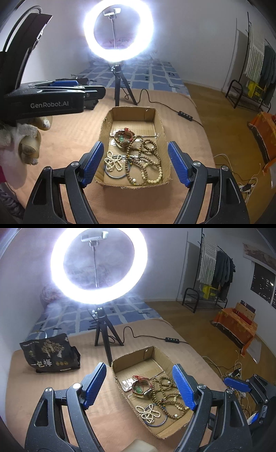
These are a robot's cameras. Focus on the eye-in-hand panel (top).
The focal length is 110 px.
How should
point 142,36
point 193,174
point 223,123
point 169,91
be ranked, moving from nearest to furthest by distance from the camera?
point 193,174 < point 142,36 < point 169,91 < point 223,123

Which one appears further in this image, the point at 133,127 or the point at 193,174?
the point at 133,127

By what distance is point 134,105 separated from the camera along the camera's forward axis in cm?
49.5

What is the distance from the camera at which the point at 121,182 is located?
0.227 m

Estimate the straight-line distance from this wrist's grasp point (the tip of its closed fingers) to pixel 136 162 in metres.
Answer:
0.162

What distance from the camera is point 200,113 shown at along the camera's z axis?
0.991 m

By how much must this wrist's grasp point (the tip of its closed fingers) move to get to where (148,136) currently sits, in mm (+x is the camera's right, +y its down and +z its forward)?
(42, 35, 215)

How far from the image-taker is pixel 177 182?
0.750 ft

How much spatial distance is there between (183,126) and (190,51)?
1.431m

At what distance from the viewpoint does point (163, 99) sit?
53.9 centimetres

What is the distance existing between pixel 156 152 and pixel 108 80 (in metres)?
0.622

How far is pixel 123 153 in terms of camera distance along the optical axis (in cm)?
29.8

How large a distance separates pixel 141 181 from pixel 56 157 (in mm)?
283

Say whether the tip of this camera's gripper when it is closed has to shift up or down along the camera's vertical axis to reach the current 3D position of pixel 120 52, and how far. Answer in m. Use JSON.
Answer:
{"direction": "up", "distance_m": 0.251}

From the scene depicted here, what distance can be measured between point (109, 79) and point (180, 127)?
23.67 inches

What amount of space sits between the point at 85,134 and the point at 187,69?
5.432 ft

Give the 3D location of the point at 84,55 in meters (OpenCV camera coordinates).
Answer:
(-0.573, -0.659, 0.942)

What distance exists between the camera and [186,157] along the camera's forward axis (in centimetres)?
8.4

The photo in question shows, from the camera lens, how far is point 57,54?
1.870ft

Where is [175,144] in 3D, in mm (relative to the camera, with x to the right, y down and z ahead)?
(41, 32, 104)

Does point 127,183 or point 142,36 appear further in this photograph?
point 142,36

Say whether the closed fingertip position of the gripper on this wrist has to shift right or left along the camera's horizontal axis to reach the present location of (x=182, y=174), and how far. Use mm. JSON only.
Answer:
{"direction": "right", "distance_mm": 39}

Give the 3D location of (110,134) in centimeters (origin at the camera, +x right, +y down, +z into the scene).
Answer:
(-8.6, 6.7, 34.5)

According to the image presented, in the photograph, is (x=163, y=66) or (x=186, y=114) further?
(x=163, y=66)

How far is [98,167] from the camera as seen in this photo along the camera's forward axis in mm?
226

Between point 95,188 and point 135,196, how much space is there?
0.345 feet

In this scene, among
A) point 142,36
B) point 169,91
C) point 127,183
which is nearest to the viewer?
point 127,183
